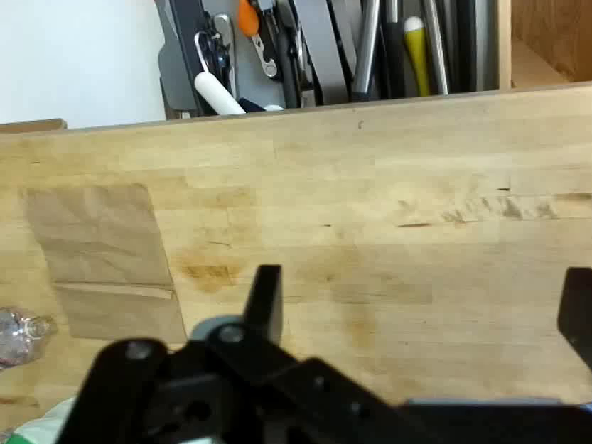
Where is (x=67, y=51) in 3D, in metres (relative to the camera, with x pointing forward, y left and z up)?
(0.748, 0.317, 0.238)

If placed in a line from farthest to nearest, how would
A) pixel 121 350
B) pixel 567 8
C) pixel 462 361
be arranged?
pixel 567 8 → pixel 462 361 → pixel 121 350

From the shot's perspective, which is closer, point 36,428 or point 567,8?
point 36,428

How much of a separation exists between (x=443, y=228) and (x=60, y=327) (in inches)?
20.39

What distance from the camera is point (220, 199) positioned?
0.556 meters

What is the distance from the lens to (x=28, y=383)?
0.778 metres

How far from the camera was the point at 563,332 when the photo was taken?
0.505 feet

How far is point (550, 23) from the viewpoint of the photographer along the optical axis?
122.1 cm

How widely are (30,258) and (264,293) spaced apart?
0.621 m

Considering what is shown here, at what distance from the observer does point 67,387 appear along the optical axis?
0.756 meters

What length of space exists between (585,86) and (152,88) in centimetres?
54.3

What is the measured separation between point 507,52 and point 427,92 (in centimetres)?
11.4

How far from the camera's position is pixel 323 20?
0.606 meters

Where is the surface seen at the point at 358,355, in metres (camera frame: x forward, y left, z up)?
(0.591, -0.072, -0.153)

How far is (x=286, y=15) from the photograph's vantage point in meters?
0.610

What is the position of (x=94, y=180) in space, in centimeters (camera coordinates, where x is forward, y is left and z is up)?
(59.0, 22.2, 4.6)

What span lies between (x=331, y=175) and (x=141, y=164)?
206 millimetres

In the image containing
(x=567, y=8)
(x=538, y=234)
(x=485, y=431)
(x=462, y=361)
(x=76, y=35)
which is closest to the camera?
(x=485, y=431)

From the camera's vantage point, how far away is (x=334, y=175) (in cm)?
50.8

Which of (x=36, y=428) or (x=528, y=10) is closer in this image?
(x=36, y=428)

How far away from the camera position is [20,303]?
27.90 inches

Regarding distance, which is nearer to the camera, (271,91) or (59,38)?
(271,91)

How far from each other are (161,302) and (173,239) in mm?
94
